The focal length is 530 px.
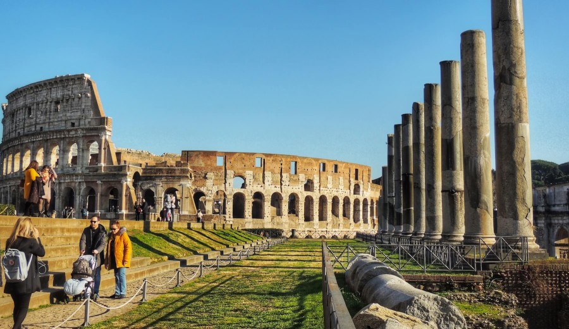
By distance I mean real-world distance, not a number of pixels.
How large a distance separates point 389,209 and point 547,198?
1520 centimetres

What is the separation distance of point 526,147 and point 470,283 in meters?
3.43

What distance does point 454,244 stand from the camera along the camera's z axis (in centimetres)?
1202

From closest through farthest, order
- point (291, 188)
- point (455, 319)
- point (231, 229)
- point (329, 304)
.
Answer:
point (329, 304) → point (455, 319) → point (231, 229) → point (291, 188)

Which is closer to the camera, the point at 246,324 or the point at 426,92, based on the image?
the point at 246,324

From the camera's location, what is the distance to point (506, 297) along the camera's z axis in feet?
32.4

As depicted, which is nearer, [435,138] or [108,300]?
[108,300]

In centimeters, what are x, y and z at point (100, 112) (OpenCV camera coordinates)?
(-1345, -376, 3847)

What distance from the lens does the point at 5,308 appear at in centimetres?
657

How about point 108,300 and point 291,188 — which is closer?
point 108,300

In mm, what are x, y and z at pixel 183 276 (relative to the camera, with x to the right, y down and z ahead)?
(-2008, 2222, 10492)

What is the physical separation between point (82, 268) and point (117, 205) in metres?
33.3

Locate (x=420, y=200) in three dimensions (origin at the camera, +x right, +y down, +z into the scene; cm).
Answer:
(526, 139, 2045)

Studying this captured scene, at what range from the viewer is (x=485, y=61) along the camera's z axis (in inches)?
533

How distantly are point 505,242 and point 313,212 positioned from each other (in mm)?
36789

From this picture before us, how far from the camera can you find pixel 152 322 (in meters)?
6.54

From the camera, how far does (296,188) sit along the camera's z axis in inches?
1818

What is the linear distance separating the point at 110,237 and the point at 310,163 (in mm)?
39086

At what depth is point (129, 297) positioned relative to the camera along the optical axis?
28.1ft

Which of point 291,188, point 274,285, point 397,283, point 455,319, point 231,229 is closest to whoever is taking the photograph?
point 455,319

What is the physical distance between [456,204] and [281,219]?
103ft

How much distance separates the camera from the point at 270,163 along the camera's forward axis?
45094mm

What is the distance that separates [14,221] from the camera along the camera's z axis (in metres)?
10.4
